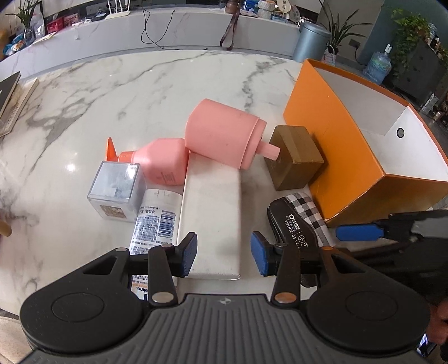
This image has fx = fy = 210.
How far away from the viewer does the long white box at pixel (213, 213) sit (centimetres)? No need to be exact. ~20 centimetres.
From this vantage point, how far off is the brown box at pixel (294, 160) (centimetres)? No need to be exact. ~21 centimetres.
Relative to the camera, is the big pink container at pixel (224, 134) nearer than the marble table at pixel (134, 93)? Yes.
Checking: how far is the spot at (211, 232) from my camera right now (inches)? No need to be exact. ~7 inches.
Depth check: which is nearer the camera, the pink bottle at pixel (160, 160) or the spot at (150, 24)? The pink bottle at pixel (160, 160).
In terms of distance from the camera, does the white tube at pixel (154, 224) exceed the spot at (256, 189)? No.
